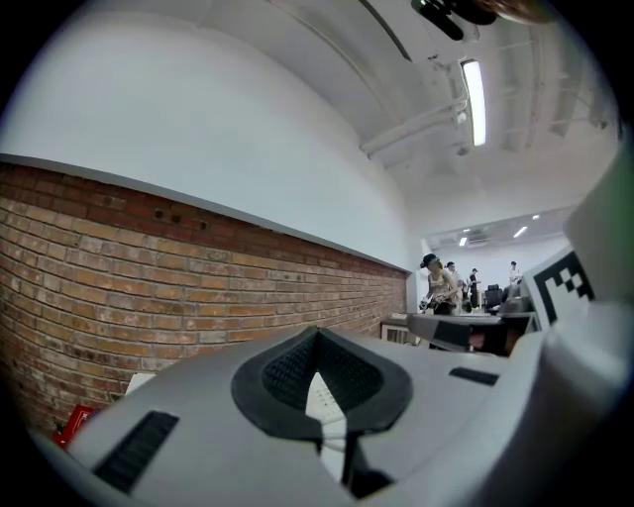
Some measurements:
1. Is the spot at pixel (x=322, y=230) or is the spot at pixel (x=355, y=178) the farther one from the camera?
the spot at pixel (x=355, y=178)
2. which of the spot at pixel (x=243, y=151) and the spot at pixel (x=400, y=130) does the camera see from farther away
the spot at pixel (x=400, y=130)
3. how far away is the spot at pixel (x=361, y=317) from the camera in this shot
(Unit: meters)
1.3 m
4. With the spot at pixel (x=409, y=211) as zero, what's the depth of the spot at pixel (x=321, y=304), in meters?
-2.0 m
